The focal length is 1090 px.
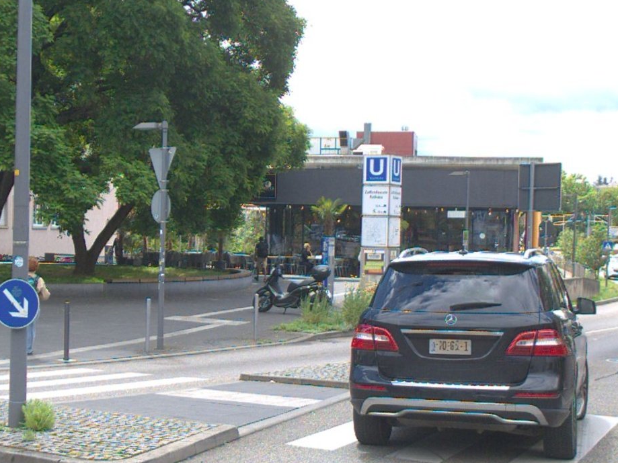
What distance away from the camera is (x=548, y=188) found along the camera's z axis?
43.6 m

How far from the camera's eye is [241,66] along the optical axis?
33.7m

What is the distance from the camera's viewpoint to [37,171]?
25.8 m

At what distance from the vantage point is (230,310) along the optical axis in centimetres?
2851

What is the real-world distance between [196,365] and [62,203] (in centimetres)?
957

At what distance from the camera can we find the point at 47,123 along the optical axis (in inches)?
1058

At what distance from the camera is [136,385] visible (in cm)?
1462

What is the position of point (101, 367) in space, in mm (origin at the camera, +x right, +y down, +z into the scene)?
(-3328, 2088, 17214)

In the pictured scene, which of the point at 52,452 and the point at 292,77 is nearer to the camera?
the point at 52,452

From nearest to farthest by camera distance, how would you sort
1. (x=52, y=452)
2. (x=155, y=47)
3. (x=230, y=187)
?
(x=52, y=452) < (x=155, y=47) < (x=230, y=187)

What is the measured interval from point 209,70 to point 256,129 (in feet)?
8.26

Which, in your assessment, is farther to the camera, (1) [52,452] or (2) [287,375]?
(2) [287,375]

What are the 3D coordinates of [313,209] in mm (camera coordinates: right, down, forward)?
(158, -892, 45941)

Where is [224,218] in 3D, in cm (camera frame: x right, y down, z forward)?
(-289, -45, 3687)

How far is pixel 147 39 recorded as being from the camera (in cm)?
2684

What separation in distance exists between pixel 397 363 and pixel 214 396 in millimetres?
4868

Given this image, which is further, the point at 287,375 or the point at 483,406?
the point at 287,375

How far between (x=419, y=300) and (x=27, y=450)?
3413 millimetres

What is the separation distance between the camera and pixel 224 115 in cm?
3274

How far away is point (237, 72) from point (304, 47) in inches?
128

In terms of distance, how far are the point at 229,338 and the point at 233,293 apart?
12804 mm

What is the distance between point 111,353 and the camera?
62.4 ft

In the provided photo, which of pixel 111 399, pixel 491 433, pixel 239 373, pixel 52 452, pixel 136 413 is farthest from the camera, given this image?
pixel 239 373
